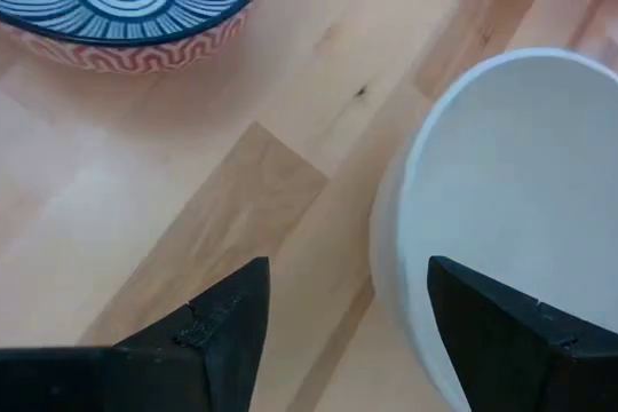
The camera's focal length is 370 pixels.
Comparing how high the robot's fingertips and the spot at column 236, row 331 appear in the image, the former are higher.
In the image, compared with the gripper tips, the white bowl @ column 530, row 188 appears higher.
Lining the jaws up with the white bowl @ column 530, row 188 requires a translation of 10.0 cm to the right and 0.1 cm up.
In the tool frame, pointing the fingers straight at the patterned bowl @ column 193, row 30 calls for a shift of 5.3 cm to the left and 7.0 cm up.
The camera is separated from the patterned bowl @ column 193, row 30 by 13.0 cm.
